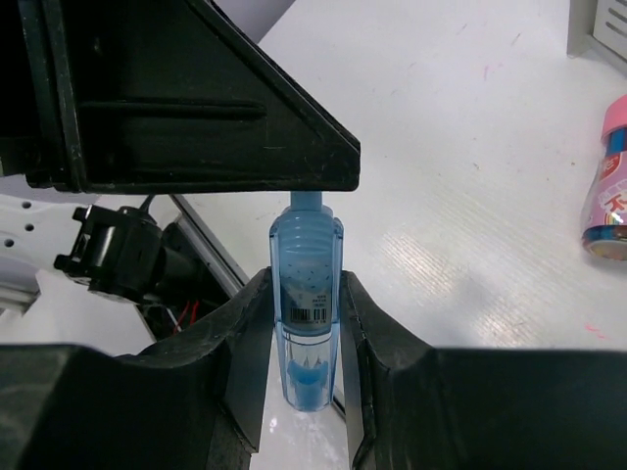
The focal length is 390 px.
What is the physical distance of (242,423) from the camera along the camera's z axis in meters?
0.083

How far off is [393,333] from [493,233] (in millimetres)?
278

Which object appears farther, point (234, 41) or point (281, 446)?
point (281, 446)

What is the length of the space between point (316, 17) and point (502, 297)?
48.4cm

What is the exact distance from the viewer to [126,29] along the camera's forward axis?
102 mm

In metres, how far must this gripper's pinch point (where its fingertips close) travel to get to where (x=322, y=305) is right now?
0.012

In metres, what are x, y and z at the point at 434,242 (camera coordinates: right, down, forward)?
(0.103, 0.009, 0.352)

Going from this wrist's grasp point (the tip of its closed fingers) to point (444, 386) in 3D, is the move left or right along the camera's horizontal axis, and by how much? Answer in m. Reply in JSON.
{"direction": "right", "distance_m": 0.016}

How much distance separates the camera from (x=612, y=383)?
32mm

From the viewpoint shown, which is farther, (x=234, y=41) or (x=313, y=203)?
(x=313, y=203)

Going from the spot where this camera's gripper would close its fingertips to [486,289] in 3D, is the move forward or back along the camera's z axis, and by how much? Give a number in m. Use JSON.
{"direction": "forward", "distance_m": 0.166}

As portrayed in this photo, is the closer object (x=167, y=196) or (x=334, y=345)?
(x=334, y=345)

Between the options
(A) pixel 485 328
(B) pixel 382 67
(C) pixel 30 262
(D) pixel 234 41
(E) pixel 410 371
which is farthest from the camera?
(B) pixel 382 67

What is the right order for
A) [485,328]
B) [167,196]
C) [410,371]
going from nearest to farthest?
[410,371] < [485,328] < [167,196]

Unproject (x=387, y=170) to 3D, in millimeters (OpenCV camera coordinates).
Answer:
(69, -65, 406)

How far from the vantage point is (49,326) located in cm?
58.2

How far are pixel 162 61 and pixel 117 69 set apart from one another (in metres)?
0.012

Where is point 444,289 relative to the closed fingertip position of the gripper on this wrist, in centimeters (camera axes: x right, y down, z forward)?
(11.1, 3.0, 18.2)

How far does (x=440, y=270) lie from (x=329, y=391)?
0.204 metres

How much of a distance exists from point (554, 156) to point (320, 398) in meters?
0.297

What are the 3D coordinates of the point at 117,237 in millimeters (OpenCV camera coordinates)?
(-188, 5, 351)

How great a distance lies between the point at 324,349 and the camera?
0.152m

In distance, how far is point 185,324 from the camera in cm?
44.5

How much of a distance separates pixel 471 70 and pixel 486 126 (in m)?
0.077

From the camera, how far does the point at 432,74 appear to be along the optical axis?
0.428 m

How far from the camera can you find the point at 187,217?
20.69 inches

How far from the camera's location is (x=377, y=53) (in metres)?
0.482
